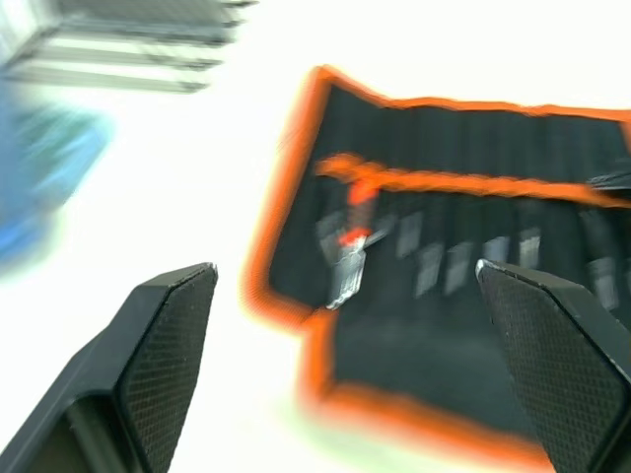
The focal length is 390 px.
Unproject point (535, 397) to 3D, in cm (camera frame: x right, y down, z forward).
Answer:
(4.4, 3.3, 7.7)

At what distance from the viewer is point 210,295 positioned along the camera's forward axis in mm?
99

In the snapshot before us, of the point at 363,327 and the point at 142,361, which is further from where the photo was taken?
the point at 363,327

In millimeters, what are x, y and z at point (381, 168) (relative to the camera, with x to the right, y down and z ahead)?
(40, -41, 236)

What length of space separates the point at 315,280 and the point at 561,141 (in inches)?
6.71

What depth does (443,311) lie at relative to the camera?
0.601ft

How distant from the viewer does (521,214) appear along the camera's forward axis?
0.21 m

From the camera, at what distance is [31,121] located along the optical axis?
0.824ft

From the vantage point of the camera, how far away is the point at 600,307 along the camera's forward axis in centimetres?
6.9

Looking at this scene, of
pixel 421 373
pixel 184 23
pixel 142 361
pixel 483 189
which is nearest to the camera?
pixel 142 361

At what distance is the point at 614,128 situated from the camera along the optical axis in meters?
0.23

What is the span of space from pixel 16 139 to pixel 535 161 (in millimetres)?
321

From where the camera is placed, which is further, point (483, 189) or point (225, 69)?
point (225, 69)

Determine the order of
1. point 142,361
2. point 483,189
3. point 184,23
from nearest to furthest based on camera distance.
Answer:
point 142,361
point 483,189
point 184,23

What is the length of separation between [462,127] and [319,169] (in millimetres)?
96

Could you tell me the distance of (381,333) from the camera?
0.18 meters

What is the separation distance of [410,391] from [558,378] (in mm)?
106

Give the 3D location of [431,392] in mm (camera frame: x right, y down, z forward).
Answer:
(50, 68, 166)

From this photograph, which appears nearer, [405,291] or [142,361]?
[142,361]

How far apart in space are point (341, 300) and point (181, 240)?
106 millimetres

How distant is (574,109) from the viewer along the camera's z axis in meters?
0.24

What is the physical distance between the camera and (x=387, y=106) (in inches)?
10.51

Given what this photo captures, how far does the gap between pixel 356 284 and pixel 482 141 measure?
0.12 m
